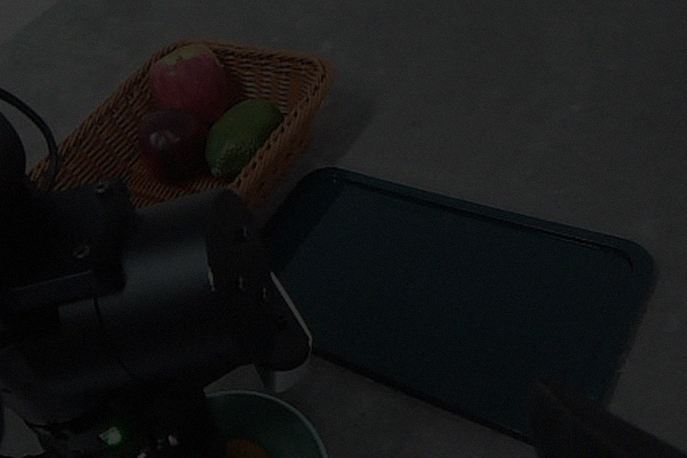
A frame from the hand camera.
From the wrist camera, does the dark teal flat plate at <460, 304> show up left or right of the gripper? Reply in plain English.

Relative to the end effector, the dark teal flat plate at <460, 304> falls on the right.

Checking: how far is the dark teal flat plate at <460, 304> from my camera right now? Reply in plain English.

Seen from the camera, the dark teal flat plate at <460, 304> lies at a depth of 483 mm.

